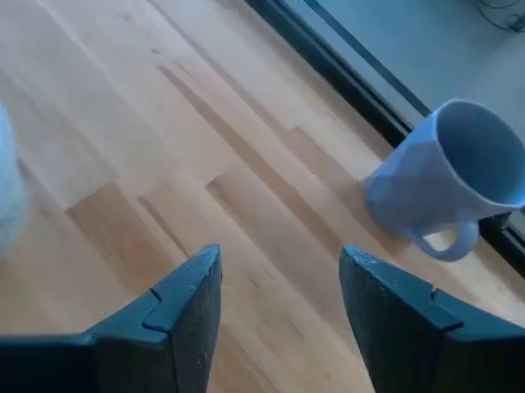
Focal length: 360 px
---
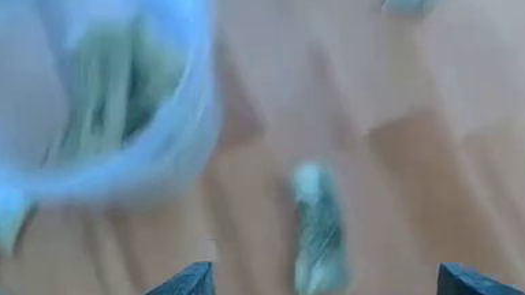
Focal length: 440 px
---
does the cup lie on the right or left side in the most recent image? left
